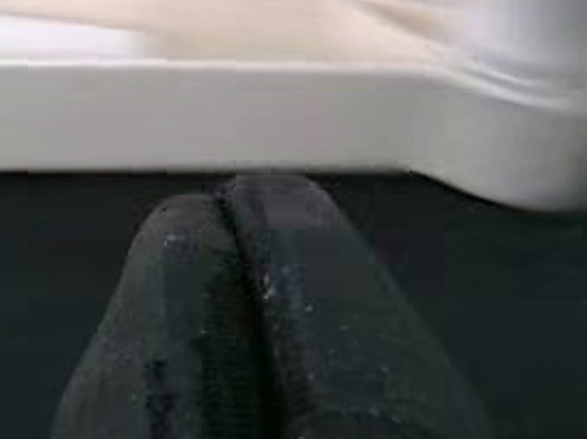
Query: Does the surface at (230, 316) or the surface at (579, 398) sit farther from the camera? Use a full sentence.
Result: Checking the surface at (230, 316) against the surface at (579, 398), the farther from the camera turns out to be the surface at (579, 398).
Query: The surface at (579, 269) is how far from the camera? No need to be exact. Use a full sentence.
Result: The estimated depth of the surface at (579, 269) from the camera is 25 centimeters.
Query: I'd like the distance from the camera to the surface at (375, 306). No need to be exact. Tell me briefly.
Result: The camera depth at the surface at (375, 306) is 7 centimeters.
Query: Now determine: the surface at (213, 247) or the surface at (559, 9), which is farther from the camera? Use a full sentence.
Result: Comparing the surface at (559, 9) and the surface at (213, 247), the more distant object is the surface at (559, 9).
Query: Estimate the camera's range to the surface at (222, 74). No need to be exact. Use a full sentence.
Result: Along the camera's viewing axis, the surface at (222, 74) is 23 centimeters out.
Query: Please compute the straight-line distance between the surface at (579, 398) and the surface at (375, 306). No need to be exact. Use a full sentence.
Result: The vector from the surface at (579, 398) to the surface at (375, 306) has a length of 15 centimeters.
